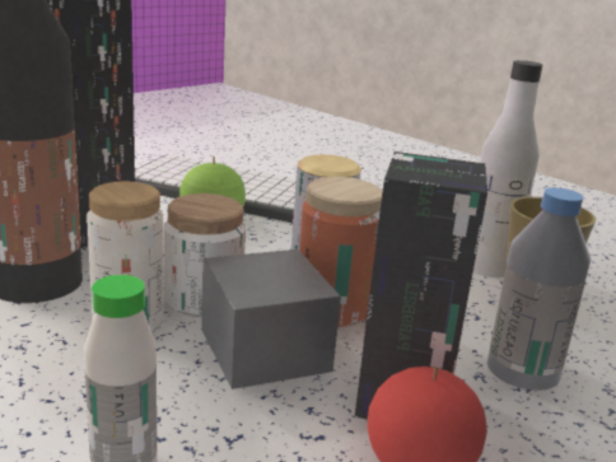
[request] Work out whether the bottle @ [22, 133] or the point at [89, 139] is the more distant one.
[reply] point at [89, 139]
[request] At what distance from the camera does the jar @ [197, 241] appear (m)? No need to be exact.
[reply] 0.63
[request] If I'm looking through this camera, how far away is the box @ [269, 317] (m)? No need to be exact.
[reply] 0.55
